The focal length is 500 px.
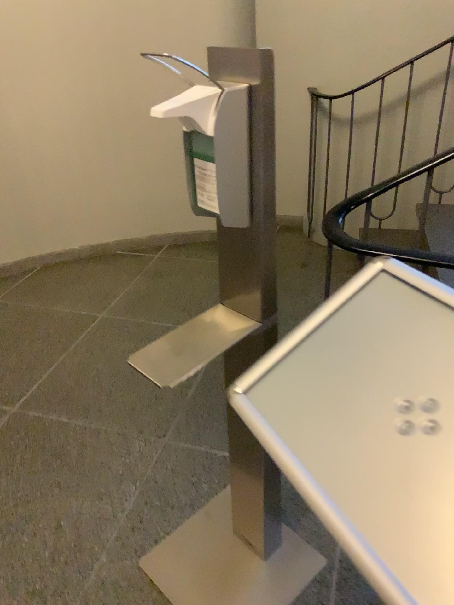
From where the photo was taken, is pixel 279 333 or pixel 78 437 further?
pixel 78 437

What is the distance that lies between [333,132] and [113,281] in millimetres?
1661

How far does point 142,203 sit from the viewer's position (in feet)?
10.7

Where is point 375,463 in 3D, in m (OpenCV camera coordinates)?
(0.17, 0.19, 0.57)

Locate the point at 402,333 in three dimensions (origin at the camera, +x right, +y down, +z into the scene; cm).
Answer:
(23, 5, 66)

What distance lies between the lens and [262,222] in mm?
921

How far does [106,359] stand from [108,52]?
67.0 inches

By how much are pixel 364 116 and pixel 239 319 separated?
245 centimetres

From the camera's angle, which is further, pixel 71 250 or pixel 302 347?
pixel 71 250

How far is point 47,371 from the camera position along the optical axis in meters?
2.28

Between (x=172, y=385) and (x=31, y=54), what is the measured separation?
2.45 meters

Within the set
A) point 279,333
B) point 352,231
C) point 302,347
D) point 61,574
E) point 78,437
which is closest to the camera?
point 302,347

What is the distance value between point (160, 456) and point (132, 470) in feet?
0.37

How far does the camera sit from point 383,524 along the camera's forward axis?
1.74 feet

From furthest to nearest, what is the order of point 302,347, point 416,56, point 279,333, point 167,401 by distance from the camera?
1. point 416,56
2. point 167,401
3. point 279,333
4. point 302,347

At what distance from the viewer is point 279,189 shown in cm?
356

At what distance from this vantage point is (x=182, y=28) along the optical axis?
2797 mm

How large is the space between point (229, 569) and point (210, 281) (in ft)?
5.74

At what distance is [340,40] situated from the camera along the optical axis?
2908 millimetres

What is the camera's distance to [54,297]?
9.31 feet

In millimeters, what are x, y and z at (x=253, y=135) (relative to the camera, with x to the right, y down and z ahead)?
(47, -277, 863)

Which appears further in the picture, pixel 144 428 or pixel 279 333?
pixel 144 428

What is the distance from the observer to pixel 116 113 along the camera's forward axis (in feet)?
9.64
